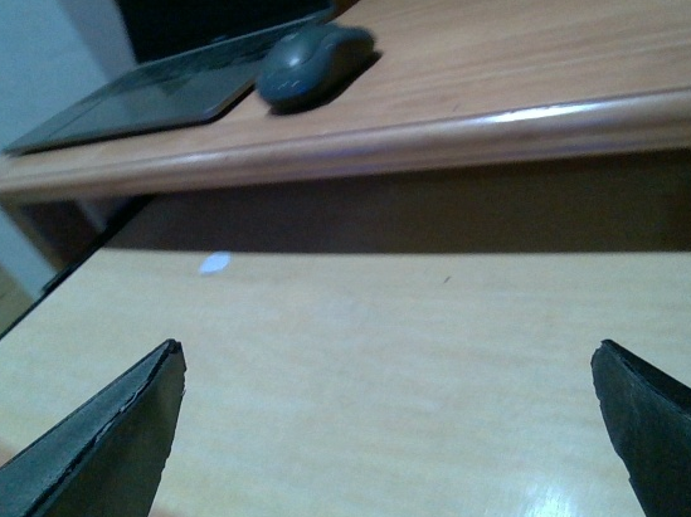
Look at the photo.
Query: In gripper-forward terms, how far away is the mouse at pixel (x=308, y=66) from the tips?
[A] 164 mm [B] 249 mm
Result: [B] 249 mm
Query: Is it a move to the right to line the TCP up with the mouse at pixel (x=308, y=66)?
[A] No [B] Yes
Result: [A] No
